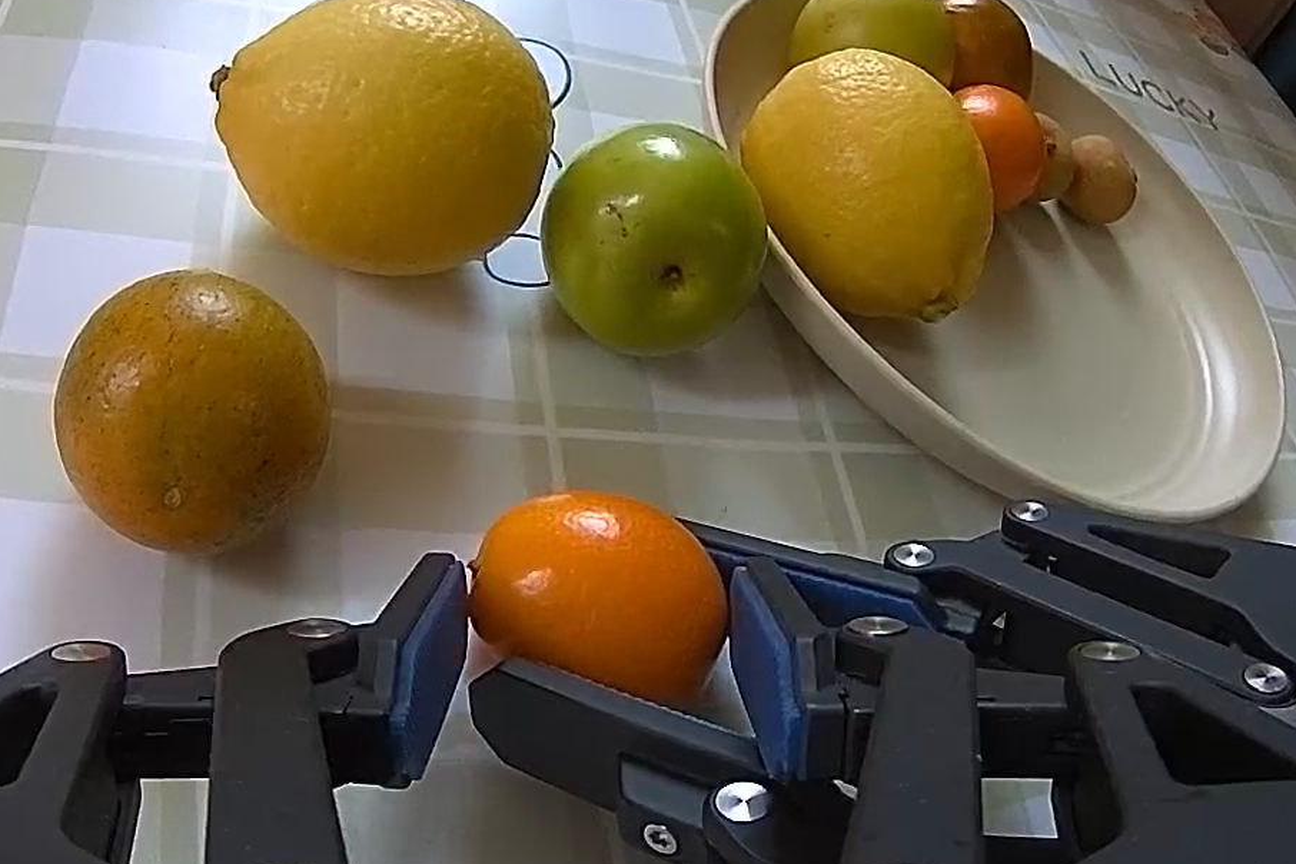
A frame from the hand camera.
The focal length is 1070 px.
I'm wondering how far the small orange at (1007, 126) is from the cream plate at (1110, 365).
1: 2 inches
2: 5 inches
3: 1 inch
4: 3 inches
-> 4
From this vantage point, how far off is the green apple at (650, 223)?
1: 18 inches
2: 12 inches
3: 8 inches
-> 3
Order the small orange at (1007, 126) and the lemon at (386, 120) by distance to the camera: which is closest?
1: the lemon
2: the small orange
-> 1
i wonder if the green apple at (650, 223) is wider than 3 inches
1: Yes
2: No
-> 2
